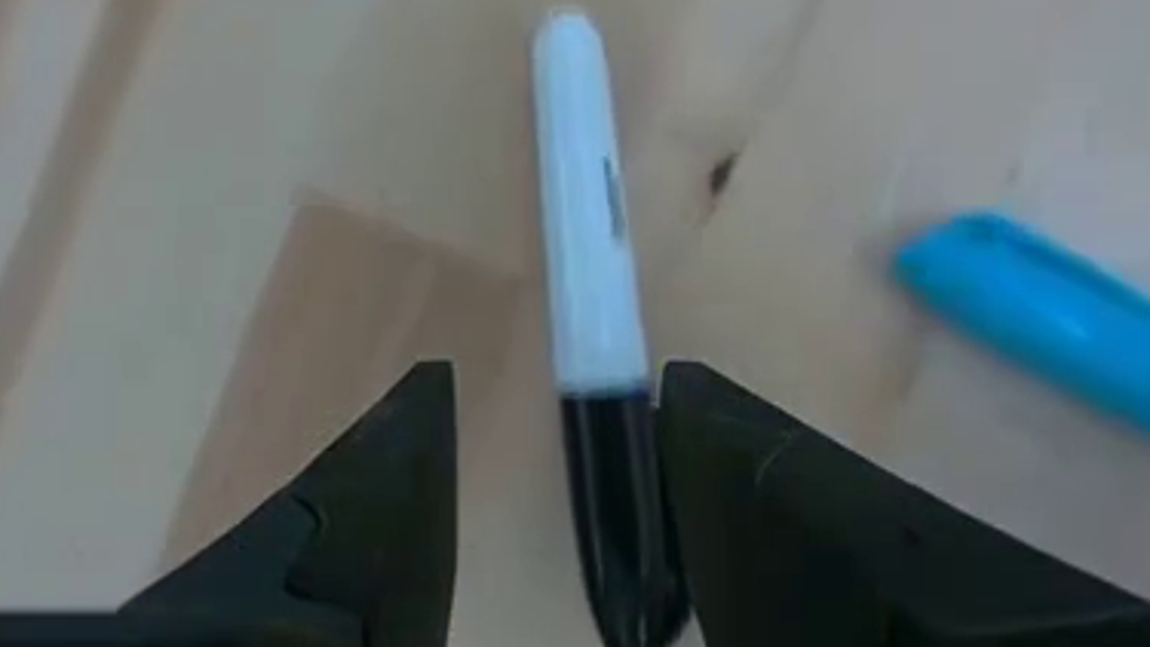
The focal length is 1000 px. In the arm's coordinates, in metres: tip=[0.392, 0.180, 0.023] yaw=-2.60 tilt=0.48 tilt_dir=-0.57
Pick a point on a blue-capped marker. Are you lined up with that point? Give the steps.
Blue-capped marker: pixel (1117, 369)
Where the gripper would land: (581, 373)
Gap right in the picture: about 0.062 m
Gap up in the picture: about 0.002 m
Picture right, in the arm's axes = (cos(yaw), sin(yaw)) = (cos(-2.60), sin(-2.60)) = (-0.857, -0.516)
Picture up, in the arm's axes = (-sin(yaw), cos(yaw)) = (0.516, -0.857)
Move = gap right * picture right + gap up * picture up = 0.062 * (-0.857, -0.516) + 0.002 * (0.516, -0.857) = (-0.052, -0.034) m
New position = tip + move = (0.392, 0.180) + (-0.052, -0.034) = (0.340, 0.146) m
Length of the move = sqrt((-0.052)^2 + (-0.034)^2) = 0.062 m
Lined up (within 0.02 m)? 0.062 >= 0.02, so no
